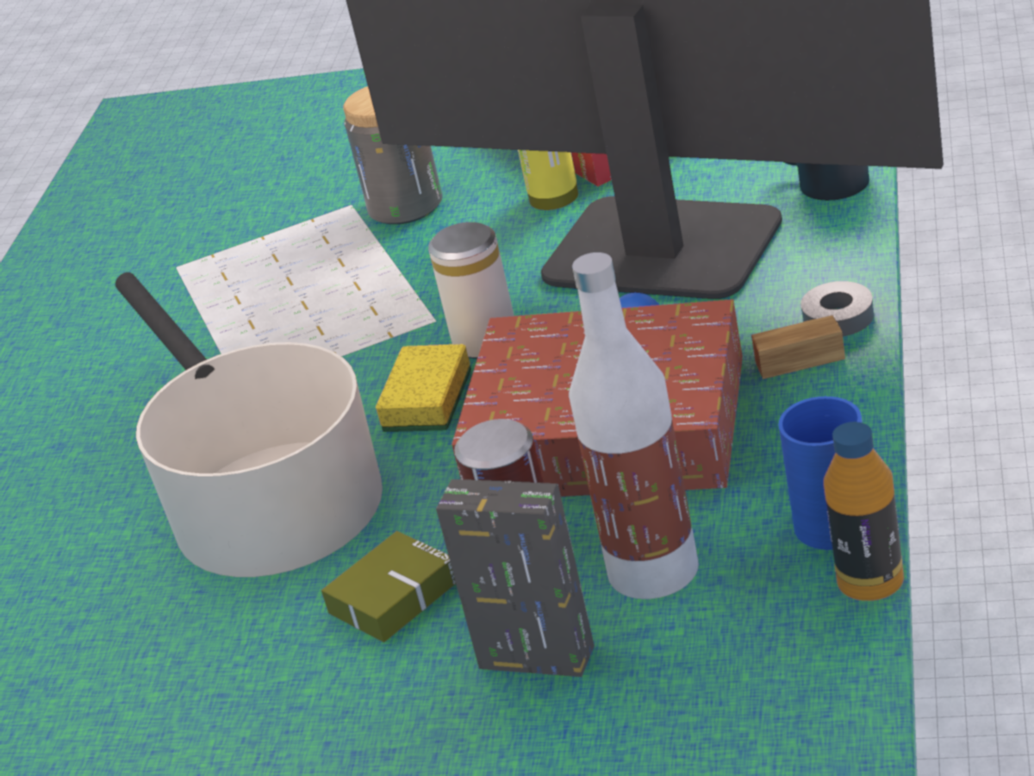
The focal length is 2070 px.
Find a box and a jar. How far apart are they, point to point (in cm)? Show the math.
Box: at (389, 586), depth ≈ 172.8 cm
Jar: at (389, 168), depth ≈ 224.8 cm
Gap in the image plane ≈ 40.5 cm
Depth gap = 224.8 − 172.8 = 52.0 cm
Distance = √(gap in the image plane² + depth gap²) = √(40.5² + 52.0²) = 65.9 cm
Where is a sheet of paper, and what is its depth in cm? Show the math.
Position in the image: (305, 289)
Edges: (208, 329), (393, 264)
Span in pixels = √((393 − 208)² + (329 − 264)²) = 196 px
Real span ≈ 20.9 cm
Distance from the camera = focal length × real span / span in pixels = 2070 × 20.9 / 196 = 220.7 cm
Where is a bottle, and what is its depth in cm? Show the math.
Position in the image: (862, 516)
Edges: (828, 515), (896, 507)
Span in pixels = √((896 − 828)² + (515 − 507)²) = 68 px
Real span ≈ 5.2 cm
Distance from the camera = focal length × real span / span in pixels = 2070 × 5.2 / 68 = 158.3 cm
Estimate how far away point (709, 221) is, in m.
2.153
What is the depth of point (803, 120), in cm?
197.6
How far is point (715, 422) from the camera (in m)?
1.766
